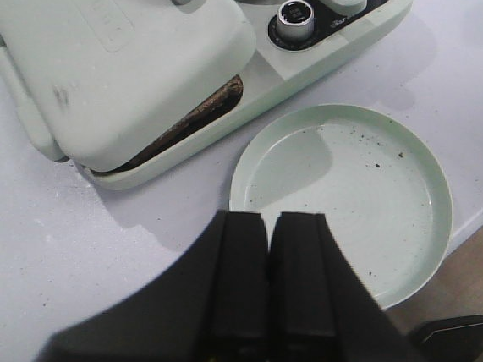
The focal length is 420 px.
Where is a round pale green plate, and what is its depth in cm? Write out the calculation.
Location: (343, 161)
Opposite edges: (261, 132), (445, 250)
Apparent size = √((445 − 261)² + (250 − 132)²) = 219 px
True size ≈ 18.2 cm
Distance = focal length × true size ÷ apparent size = 420 × 18.2 ÷ 219 = 34.9 cm
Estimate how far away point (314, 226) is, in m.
0.100
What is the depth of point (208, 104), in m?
0.325
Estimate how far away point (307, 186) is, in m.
0.374
